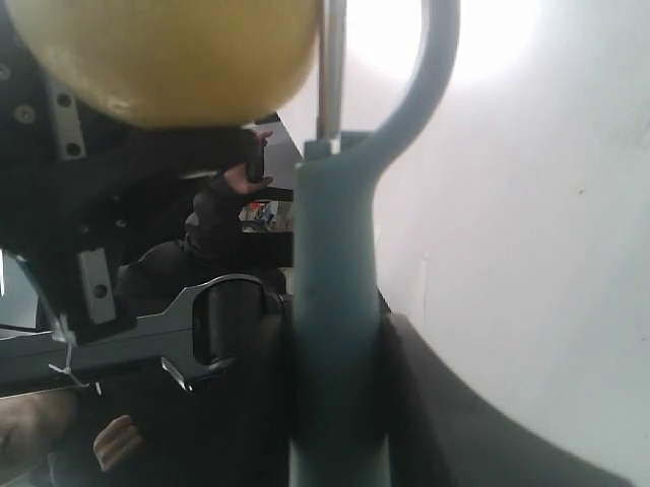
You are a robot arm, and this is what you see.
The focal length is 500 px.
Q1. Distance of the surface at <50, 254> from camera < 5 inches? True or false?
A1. false

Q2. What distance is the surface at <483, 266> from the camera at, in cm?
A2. It's 34 centimetres away.

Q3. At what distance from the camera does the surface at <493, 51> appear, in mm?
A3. About 361 millimetres.

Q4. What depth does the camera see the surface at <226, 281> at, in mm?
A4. 465 millimetres from the camera.

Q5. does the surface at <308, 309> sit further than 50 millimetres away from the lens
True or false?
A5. true

